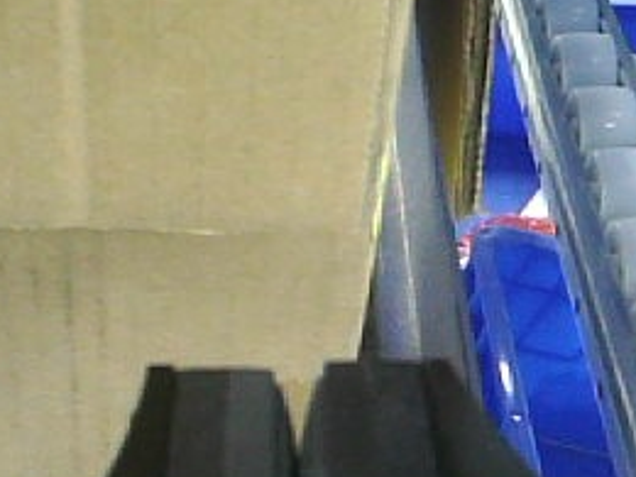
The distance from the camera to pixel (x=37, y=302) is 24.5 cm.
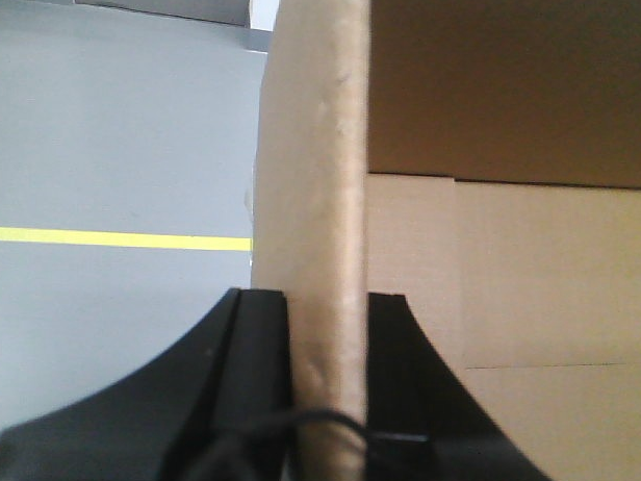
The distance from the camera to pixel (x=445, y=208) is 35.2 cm.
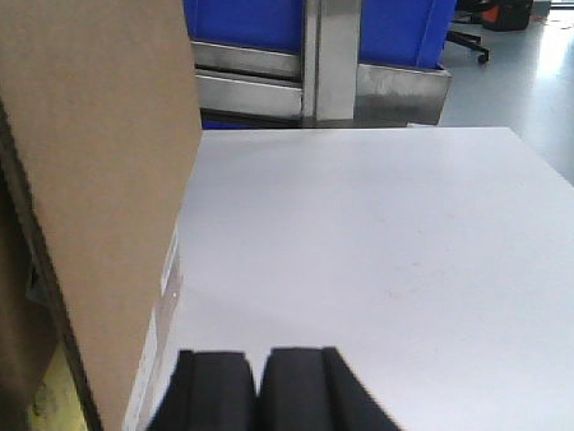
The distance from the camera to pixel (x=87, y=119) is 18.0 cm.
